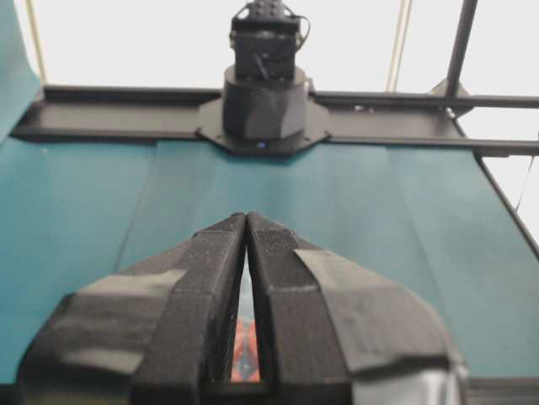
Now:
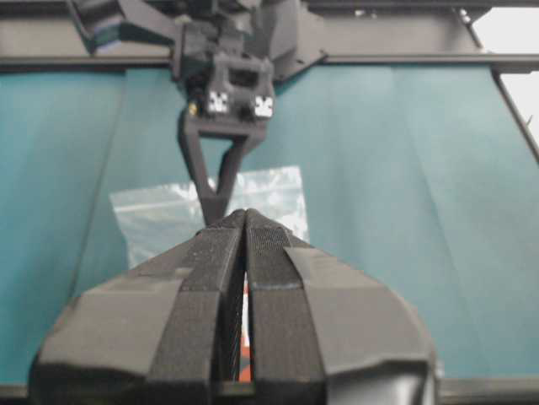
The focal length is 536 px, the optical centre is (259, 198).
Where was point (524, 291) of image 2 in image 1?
[504, 320]
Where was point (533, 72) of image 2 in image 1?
[511, 156]
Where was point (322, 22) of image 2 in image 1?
[326, 111]
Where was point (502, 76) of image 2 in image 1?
[483, 158]
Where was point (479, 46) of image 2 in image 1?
[463, 135]
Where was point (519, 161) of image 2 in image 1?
[498, 221]
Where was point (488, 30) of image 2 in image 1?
[471, 123]
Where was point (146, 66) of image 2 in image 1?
[175, 140]
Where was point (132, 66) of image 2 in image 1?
[163, 139]
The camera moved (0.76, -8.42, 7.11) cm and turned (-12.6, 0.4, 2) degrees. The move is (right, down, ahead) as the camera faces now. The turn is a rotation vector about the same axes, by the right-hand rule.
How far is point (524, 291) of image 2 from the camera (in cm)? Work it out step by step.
Match in image 1: (504, 320)
Lens distortion: small
Corrected for the turn = (504, 320) rotated by (12.6, -0.4, -2) degrees = (496, 192)
Parallax in y = 192 - 291 = -99 px
Pixels from centre = 192 - 198 = -6 px
Depth = (focal length * move down - pixels from centre * move ahead) / parallax = (536 * (-8.42) - (-6) * 7.11) / (-99) = (-4513.12 - (-42.66)) / (-99) = -4470.46 / (-99) = 45.2 cm
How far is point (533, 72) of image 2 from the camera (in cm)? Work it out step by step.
Match in image 1: (511, 156)
Lens distortion: small
Corrected for the turn = (511, 156) rotated by (12.6, -0.4, -2) degrees = (514, 24)
Parallax in y = 24 - 72 = -48 px
Pixels from centre = 24 - 198 = -174 px
Depth = (focal length * move down - pixels from centre * move ahead) / parallax = (536 * (-8.42) - (-174) * 7.11) / (-48) = (-4513.12 - (-1237.14)) / (-48) = -3275.98 / (-48) = 68.2 cm
